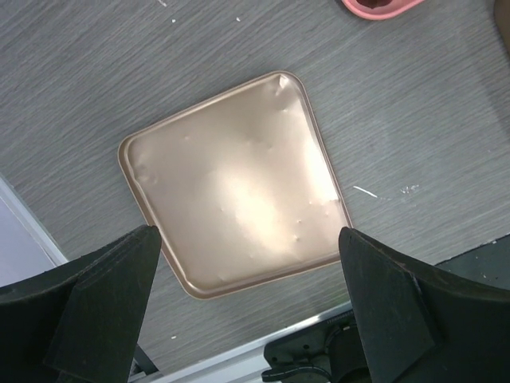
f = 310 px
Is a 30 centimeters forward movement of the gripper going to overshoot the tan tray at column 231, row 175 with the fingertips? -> yes
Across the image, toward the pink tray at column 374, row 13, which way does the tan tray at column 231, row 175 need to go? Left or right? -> right
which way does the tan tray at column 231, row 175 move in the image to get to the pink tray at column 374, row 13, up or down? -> up
